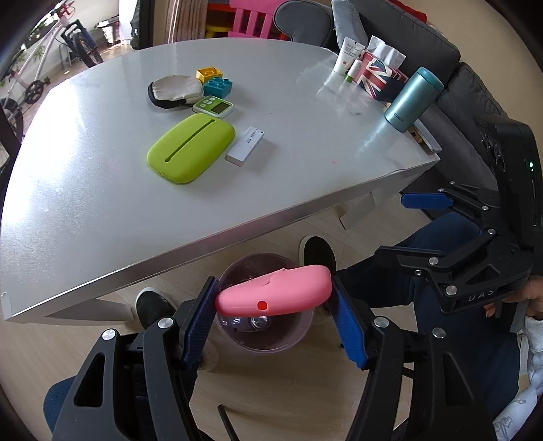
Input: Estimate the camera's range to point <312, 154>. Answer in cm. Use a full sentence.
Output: In camera coordinates, point <312, 154> has a depth of 24.7 cm.
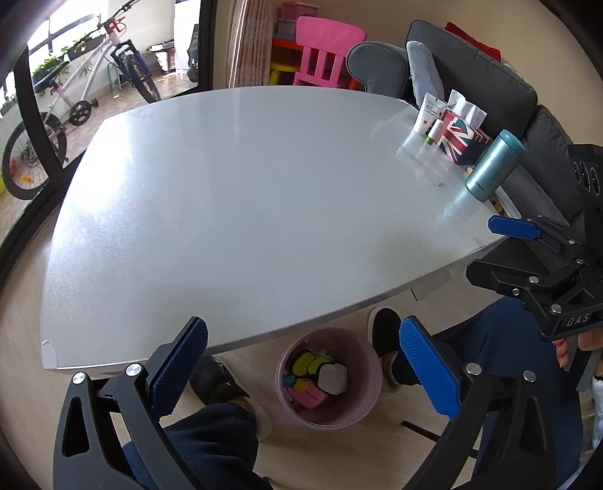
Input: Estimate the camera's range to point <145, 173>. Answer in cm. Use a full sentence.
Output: In camera coordinates, point <145, 173> has a depth of 25.7 cm.
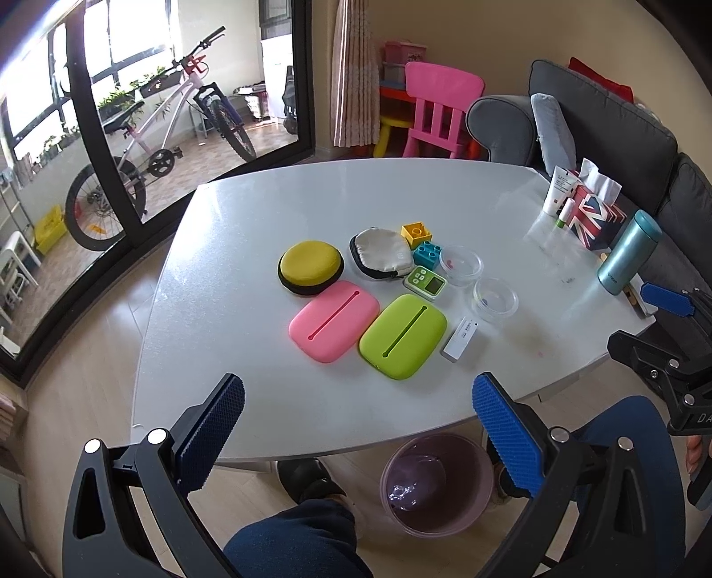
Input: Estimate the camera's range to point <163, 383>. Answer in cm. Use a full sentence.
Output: In camera coordinates, point <163, 383> has a depth of 24.6 cm.
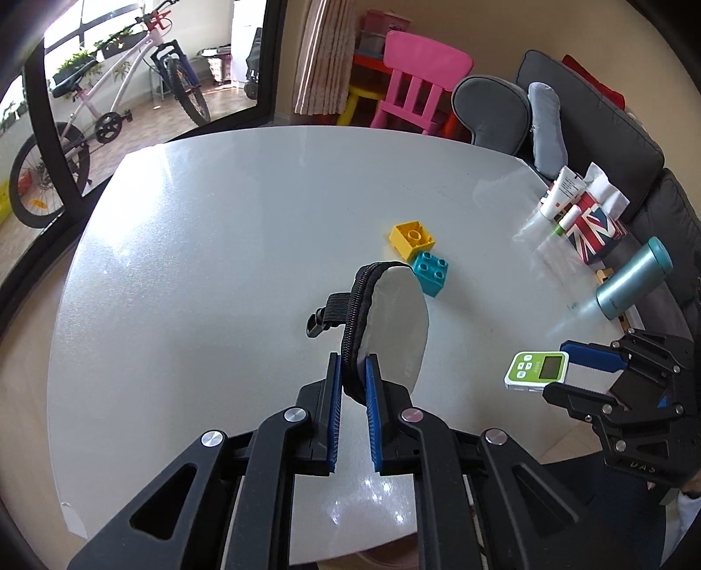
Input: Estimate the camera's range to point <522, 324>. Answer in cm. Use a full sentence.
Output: In camera coordinates, point <522, 324> has a depth of 25.4 cm.
